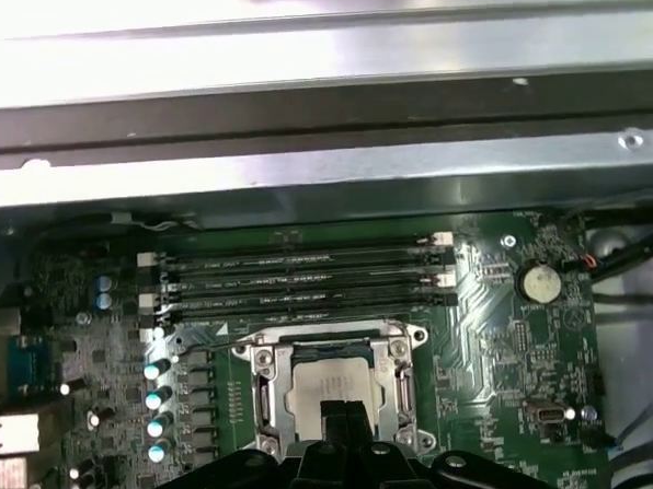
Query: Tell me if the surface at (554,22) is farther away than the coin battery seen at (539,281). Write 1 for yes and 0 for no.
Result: 1
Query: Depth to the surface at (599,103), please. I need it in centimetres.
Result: 8.3 centimetres
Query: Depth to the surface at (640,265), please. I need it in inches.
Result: 10.0 inches
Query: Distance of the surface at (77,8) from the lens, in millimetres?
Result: 255 millimetres
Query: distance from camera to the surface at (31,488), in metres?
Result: 0.203 metres
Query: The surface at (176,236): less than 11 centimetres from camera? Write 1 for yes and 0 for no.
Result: 0
